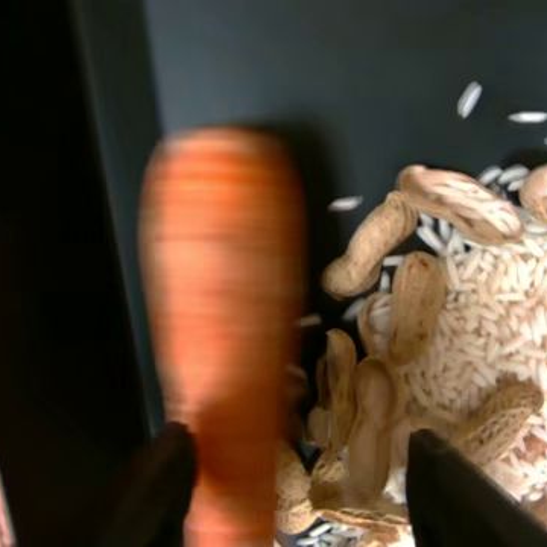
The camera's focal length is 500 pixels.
> How far is the fingertip position from the carrot in mm? Digits only.
46
